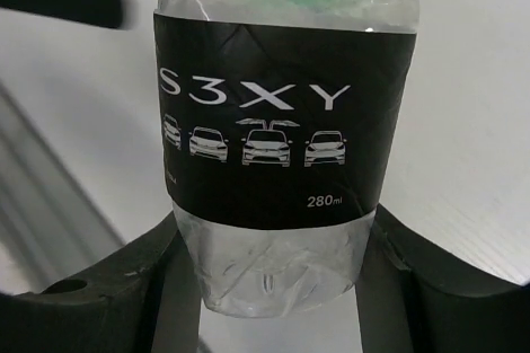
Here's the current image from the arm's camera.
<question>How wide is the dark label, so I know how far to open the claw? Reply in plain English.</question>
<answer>To fit around the dark label, the fingers should spread 2.2 inches.</answer>
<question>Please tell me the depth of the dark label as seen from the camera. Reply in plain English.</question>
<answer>Seen from the camera, the dark label lies at a depth of 3.5 inches.</answer>
